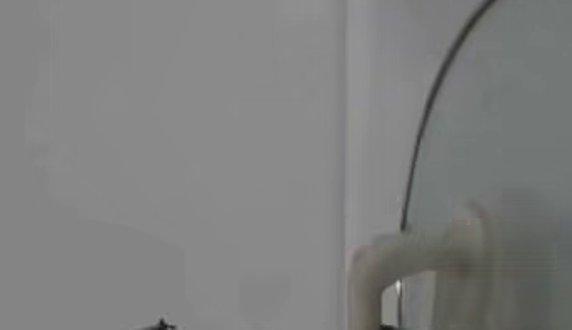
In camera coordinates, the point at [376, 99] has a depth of 43.3 cm.
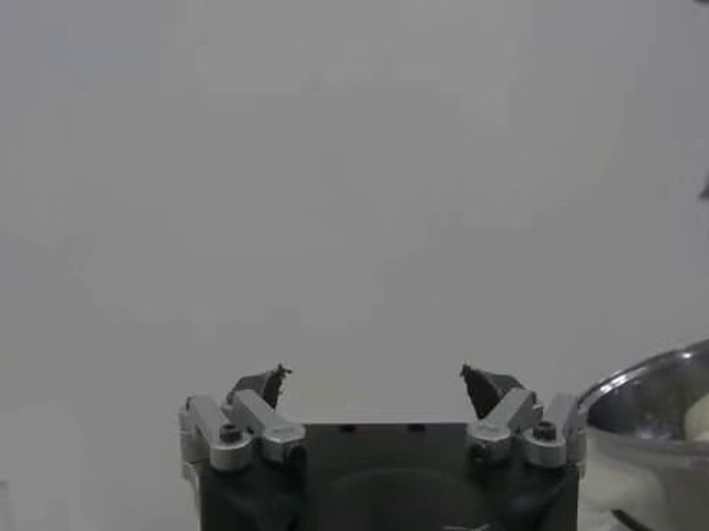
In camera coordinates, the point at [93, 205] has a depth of 62.3 cm.
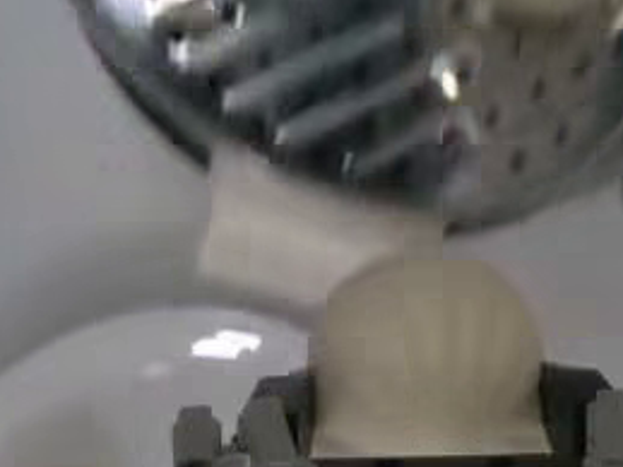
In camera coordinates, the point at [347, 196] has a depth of 27.5 cm.
